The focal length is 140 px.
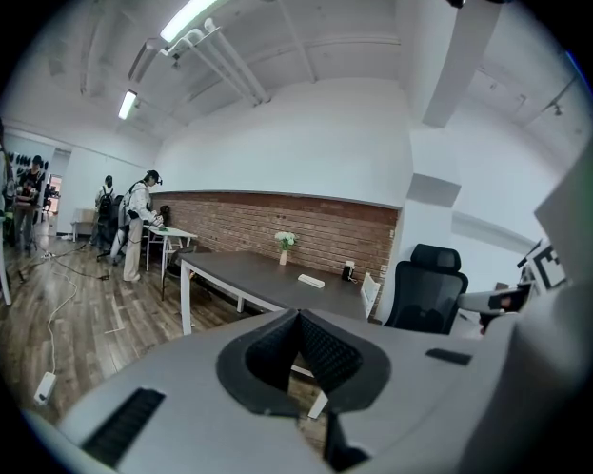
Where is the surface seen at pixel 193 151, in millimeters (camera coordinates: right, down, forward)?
(-1827, -1521, 2021)

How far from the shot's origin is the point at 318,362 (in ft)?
0.247

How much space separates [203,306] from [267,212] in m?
1.370

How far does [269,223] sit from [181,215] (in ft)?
6.489

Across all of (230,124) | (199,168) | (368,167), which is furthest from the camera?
(199,168)

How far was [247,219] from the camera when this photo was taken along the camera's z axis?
5.408 ft

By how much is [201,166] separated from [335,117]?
200.6 centimetres

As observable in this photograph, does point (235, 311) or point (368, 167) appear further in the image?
point (235, 311)

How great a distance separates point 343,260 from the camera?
126.0 centimetres

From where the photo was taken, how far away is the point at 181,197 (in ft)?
7.479

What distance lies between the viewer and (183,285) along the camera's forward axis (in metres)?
0.874

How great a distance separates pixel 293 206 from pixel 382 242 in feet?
2.981

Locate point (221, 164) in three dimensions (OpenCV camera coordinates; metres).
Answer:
(-1.018, -0.990, 1.702)

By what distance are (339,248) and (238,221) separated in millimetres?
1222

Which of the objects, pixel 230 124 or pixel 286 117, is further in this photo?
pixel 230 124

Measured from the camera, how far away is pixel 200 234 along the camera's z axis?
1969 mm

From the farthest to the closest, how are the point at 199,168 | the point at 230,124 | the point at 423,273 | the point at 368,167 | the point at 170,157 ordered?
the point at 170,157, the point at 199,168, the point at 230,124, the point at 368,167, the point at 423,273

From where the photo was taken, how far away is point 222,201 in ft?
5.986

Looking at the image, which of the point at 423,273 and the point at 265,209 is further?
the point at 265,209

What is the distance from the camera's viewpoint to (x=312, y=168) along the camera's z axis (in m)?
1.255

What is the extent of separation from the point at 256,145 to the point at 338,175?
105.7cm

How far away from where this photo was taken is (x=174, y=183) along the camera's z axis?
7.175 ft

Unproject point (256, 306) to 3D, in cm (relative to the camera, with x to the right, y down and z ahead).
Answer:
(-45.9, 80.7, 152.9)
